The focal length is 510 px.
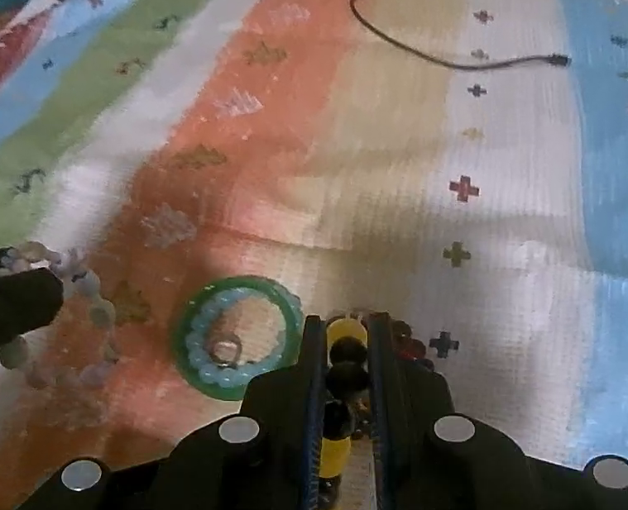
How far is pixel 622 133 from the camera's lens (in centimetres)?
33.4

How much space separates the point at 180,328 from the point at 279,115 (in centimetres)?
18.6

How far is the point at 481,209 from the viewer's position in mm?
311

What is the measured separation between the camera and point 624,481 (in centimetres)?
6.1

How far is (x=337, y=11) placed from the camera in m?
0.462

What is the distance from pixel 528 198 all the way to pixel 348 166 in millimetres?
124

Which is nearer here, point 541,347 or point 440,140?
point 541,347

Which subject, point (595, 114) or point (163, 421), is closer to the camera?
point (163, 421)

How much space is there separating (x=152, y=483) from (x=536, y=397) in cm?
22.0

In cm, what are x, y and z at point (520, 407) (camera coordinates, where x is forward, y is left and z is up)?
(23.9, -10.4, -8.0)

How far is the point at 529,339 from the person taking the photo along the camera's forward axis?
0.844 ft

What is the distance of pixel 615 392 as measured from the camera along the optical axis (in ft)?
0.755

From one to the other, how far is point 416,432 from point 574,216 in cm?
27.2

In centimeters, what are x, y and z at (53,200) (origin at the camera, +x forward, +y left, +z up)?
(35.7, 20.3, 3.8)

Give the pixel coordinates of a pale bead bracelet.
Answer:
(82, 323)

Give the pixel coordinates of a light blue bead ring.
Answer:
(223, 341)

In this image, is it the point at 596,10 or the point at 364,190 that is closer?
the point at 364,190

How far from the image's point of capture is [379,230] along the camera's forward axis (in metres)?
0.312

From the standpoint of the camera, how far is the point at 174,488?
68 mm
